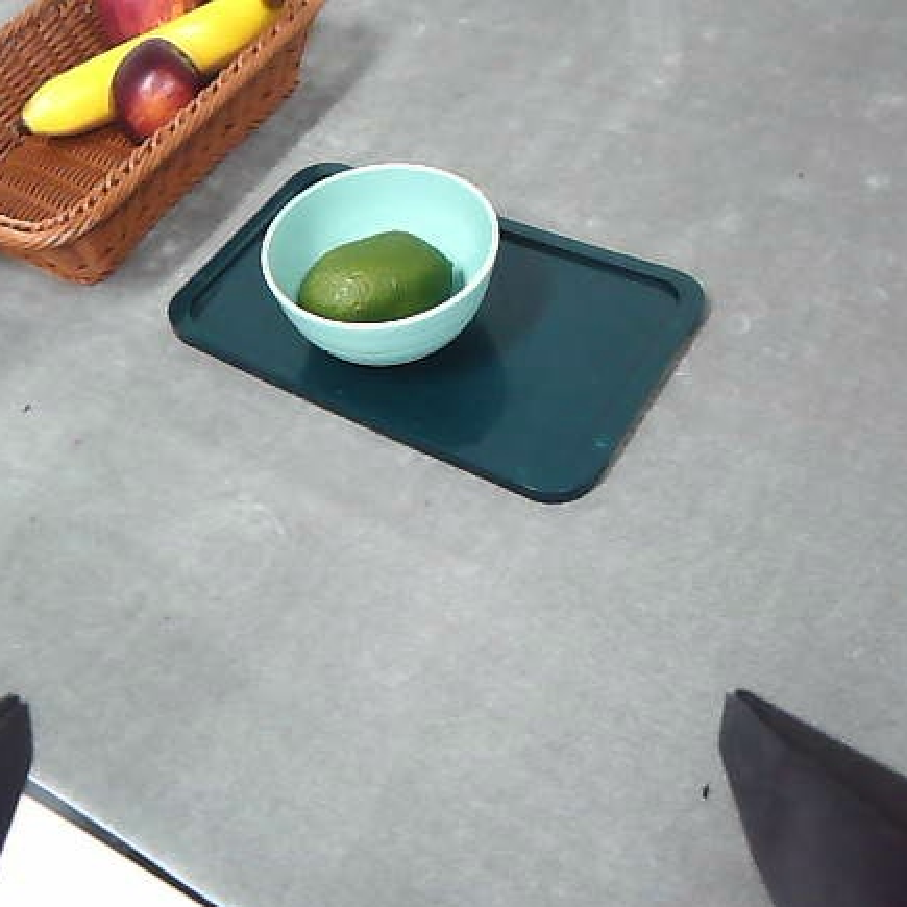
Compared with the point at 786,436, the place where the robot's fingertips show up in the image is lower.
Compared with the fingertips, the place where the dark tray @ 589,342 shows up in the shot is higher.
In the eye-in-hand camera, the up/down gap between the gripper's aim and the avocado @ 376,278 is 0.2 inches up.
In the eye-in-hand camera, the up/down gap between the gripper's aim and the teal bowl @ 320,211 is 1.3 inches up.
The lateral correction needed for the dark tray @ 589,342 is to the right.
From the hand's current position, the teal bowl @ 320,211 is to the left.
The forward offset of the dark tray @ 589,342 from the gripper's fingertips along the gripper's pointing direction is 15.1 inches.
